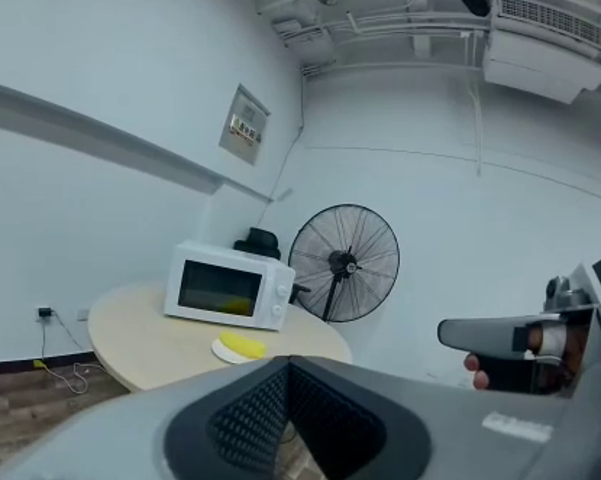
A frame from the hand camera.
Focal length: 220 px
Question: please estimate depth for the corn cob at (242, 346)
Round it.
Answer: It's 58 cm away.

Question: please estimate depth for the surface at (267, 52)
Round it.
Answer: It's 166 cm away.

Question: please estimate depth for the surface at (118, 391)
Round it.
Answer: It's 87 cm away.

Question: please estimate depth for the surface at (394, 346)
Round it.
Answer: It's 164 cm away.

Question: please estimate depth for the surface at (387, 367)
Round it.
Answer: It's 163 cm away.

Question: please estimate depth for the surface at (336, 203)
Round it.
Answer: It's 202 cm away.

